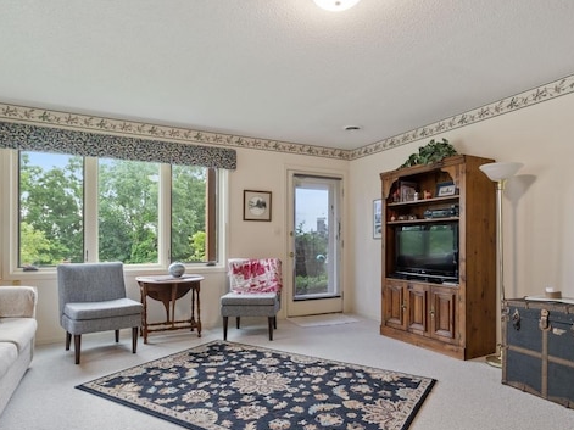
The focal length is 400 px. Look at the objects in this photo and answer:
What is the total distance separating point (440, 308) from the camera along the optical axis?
3821 mm

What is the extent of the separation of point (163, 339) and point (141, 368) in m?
0.94

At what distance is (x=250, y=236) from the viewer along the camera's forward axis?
203 inches

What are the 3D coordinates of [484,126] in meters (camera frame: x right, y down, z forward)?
(1.97, -0.89, 3.99)

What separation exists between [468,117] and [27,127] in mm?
4467

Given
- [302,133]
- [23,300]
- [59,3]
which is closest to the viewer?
[59,3]

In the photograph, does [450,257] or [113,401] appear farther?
[450,257]

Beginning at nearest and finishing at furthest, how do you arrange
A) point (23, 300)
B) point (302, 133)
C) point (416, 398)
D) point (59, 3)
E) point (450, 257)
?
point (59, 3), point (416, 398), point (23, 300), point (450, 257), point (302, 133)

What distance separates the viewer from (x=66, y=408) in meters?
2.50

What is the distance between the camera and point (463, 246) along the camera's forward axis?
362 cm

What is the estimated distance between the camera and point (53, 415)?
240 cm

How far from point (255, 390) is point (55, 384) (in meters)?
1.48

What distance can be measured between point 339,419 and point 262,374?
3.03 ft

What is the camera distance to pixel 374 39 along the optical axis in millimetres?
2643

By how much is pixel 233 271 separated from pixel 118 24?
294cm

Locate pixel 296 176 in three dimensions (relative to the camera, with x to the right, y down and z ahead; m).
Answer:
(0.14, -0.54, 5.57)

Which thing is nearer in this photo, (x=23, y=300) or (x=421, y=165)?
(x=23, y=300)

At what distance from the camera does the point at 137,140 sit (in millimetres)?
4461

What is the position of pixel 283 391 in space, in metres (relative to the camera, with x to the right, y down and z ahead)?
(-0.03, 1.25, 2.80)

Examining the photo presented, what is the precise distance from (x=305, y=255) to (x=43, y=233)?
3.19 metres

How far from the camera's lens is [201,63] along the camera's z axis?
119 inches

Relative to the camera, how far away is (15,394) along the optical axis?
2.70 m

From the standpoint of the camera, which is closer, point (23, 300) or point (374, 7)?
point (374, 7)
